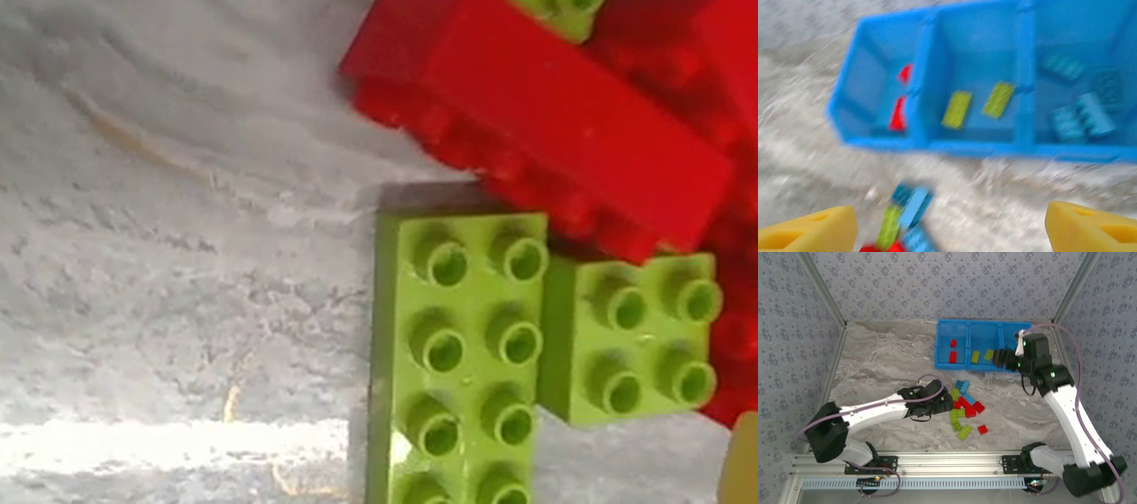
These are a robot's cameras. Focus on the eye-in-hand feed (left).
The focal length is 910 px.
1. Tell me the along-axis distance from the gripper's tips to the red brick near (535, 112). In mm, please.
approx. 63 mm
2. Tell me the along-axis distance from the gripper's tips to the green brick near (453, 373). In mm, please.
approx. 61 mm
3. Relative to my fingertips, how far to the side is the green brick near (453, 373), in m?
right 0.034 m
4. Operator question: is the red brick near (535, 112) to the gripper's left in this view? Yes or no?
no
